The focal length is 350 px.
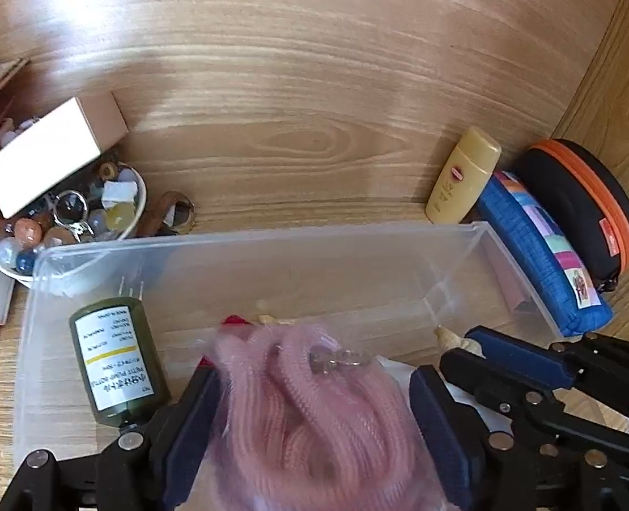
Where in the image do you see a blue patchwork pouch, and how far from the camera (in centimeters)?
(544, 256), 24.1 centimeters

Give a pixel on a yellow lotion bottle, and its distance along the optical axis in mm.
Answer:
(461, 175), 284 mm

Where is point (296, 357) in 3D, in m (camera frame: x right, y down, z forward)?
(-0.007, 0.040, 0.134)

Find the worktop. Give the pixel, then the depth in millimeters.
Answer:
[289, 115], 240 millimeters

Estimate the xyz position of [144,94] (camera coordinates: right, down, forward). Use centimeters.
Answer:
(-11.0, -10.7, 19.1)

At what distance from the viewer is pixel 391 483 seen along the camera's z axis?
9.7 centimetres

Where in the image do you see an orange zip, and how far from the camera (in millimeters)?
(599, 184), 231 millimeters

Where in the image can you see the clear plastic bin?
[260,251]

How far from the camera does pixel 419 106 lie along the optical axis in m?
0.27

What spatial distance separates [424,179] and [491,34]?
161mm

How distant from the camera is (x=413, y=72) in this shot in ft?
0.79

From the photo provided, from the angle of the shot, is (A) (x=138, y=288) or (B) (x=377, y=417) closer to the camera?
(B) (x=377, y=417)

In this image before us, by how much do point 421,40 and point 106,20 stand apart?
216 mm

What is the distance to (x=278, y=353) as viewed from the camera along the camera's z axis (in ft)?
0.44

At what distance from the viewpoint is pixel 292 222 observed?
0.29 m

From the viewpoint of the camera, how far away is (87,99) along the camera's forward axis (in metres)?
0.14

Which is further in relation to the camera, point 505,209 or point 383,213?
point 383,213

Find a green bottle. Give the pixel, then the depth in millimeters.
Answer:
[116, 359], 126 millimeters

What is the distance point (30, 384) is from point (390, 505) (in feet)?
0.44

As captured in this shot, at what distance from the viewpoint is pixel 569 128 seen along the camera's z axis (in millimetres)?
298

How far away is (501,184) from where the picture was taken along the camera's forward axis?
28.7 cm

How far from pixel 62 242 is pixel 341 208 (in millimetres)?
231
